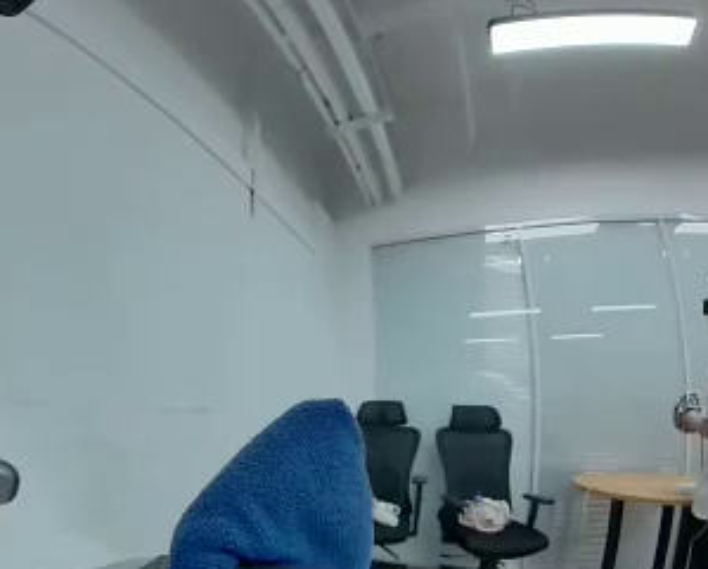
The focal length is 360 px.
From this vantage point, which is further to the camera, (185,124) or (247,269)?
(247,269)

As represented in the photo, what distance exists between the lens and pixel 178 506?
0.889 meters

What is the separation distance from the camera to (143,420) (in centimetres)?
83.5

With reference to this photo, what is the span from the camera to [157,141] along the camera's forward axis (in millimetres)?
1126

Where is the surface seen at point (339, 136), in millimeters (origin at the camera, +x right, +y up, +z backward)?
(-52, 882, -2218)

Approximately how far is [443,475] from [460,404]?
47.8 cm

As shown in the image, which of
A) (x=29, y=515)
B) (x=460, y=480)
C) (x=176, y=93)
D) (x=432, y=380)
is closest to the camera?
(x=29, y=515)

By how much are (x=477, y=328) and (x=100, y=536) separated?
2.458 metres

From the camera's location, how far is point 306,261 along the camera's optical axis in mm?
2260

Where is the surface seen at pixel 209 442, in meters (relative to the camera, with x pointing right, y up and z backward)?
(-0.486, -0.549, -1.103)

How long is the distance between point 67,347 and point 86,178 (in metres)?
0.478

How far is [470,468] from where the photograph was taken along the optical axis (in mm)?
2070

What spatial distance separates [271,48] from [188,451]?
2.652 meters

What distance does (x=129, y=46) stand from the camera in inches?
41.71

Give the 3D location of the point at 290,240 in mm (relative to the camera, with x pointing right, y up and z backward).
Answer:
(-350, 254, -2068)

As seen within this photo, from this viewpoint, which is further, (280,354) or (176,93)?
(280,354)

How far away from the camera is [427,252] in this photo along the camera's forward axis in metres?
2.787

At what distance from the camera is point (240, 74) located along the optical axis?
6.106ft

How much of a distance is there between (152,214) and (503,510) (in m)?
2.274

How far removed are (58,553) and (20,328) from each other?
55.1 centimetres

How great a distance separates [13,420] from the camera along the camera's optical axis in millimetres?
473

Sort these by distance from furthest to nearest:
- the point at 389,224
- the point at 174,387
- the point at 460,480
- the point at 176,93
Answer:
the point at 389,224
the point at 460,480
the point at 176,93
the point at 174,387

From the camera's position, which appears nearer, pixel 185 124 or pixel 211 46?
pixel 185 124
